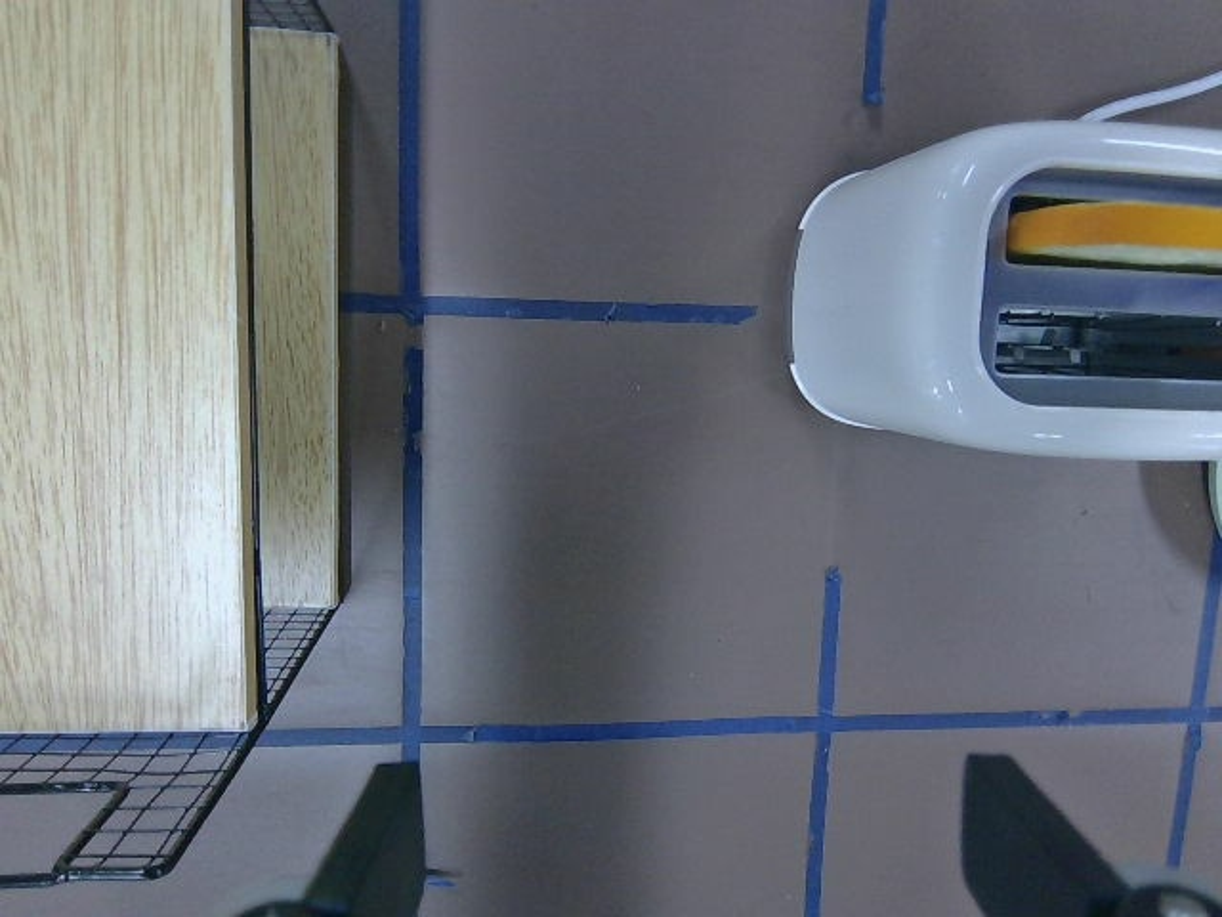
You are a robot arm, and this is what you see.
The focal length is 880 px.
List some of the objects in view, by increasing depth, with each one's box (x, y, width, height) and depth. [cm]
light wooden board: [0, 0, 256, 732]; 29.1 cm
orange toy bread slice: [1006, 201, 216, 70]; 33.0 cm
white toaster: [790, 122, 432, 338]; 34.1 cm
light wooden board: [250, 29, 90, 579]; 43.5 cm

